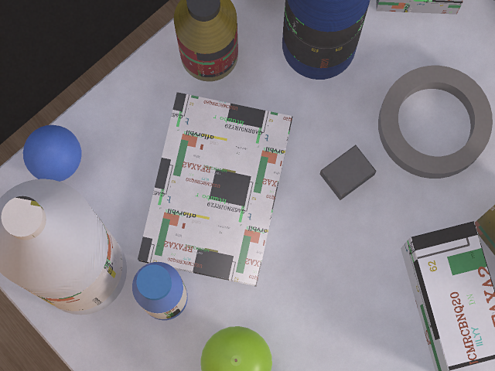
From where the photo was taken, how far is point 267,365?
1.09 metres

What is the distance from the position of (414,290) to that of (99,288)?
0.31 metres

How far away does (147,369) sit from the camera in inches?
44.90

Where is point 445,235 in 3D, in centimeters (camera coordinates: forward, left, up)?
(109.1, -18.3, -4.6)

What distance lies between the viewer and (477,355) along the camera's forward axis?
1.07 metres

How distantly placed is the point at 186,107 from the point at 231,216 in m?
0.12

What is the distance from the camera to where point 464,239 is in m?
1.09

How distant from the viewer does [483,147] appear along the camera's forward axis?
1158mm

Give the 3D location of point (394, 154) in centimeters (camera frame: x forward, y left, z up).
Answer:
(116.1, -14.5, 3.0)

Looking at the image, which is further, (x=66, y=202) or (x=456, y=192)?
(x=456, y=192)

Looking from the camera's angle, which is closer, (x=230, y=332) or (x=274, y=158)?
(x=230, y=332)

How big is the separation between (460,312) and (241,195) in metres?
0.24

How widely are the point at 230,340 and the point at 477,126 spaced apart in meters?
0.33

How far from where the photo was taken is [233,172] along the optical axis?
1.17 m

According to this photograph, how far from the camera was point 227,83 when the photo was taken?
1196 mm

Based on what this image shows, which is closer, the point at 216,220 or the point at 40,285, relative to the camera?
the point at 40,285

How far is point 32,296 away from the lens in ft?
3.79

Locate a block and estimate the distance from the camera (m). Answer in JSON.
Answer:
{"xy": [347, 172], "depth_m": 1.156}
